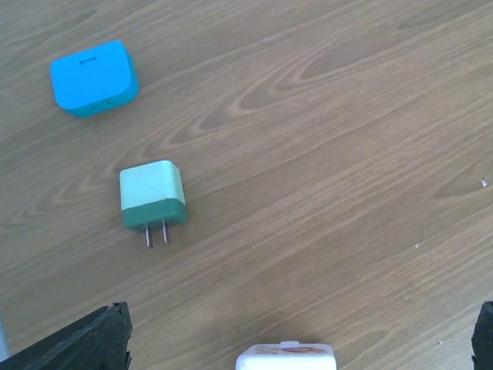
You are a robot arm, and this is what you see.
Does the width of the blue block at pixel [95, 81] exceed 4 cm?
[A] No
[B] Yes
B
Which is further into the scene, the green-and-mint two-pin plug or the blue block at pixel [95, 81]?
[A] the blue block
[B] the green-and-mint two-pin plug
A
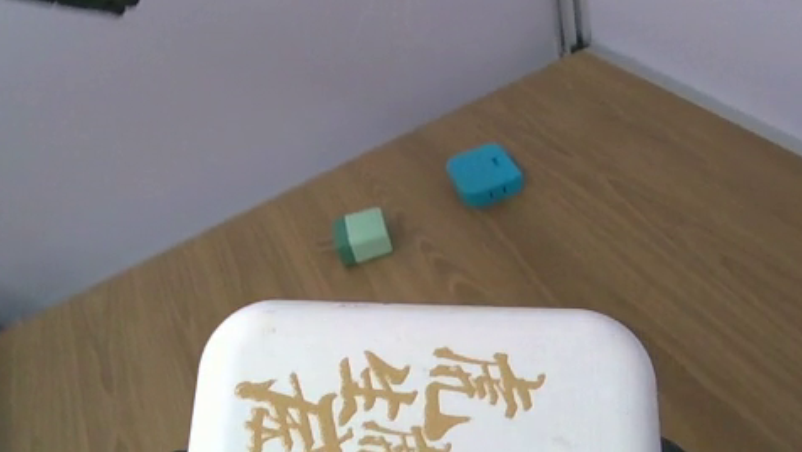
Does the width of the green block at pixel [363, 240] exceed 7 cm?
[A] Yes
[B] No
B
